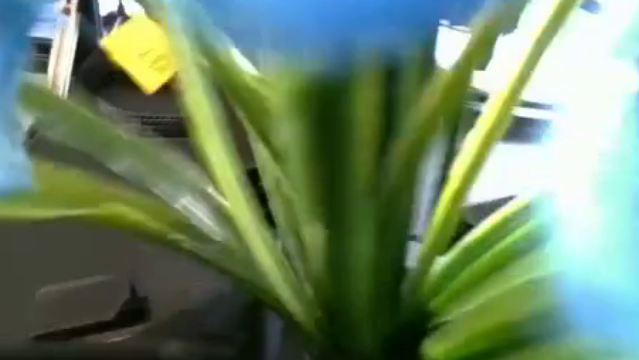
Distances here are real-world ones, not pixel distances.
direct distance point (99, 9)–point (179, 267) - 36.3 cm.
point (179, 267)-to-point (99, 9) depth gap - 17.2 cm.
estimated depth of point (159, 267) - 36.5 cm.
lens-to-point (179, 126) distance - 52.3 cm.
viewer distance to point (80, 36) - 53.7 cm.
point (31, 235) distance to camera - 36.7 cm.
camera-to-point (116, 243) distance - 37.7 cm.
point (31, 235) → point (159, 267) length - 11.3 cm.
